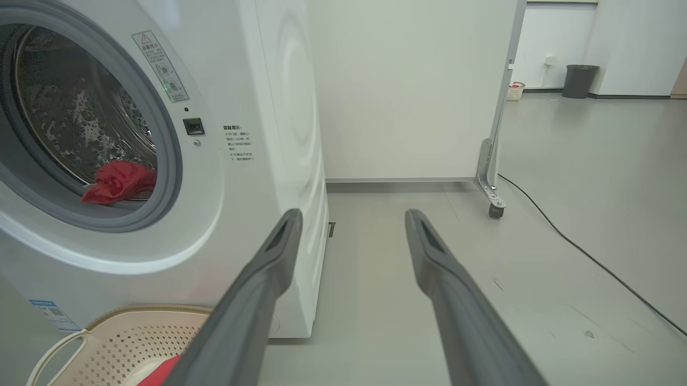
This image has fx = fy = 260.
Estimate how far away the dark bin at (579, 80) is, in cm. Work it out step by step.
Actual size ~ 28.1 cm
Opposite edges: (565, 78), (591, 83)
Apparent size = sqrt((591 - 565)**2 + (83 - 78)**2) = 26 px
Distance = focal length * actual size / apparent size = 260 * 28.1 / 26 = 281.0 cm
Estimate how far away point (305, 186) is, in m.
0.521
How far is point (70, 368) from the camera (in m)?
0.396
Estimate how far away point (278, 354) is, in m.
0.531
